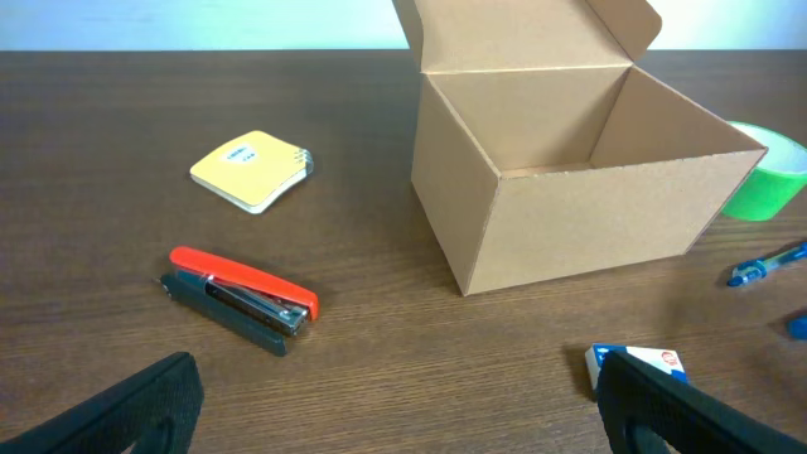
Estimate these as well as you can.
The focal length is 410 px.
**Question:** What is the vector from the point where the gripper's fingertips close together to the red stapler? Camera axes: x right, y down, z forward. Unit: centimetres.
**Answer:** (-9.0, 1.1, 15.4)

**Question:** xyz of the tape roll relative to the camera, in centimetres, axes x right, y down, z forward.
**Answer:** (31.0, -3.7, 33.8)

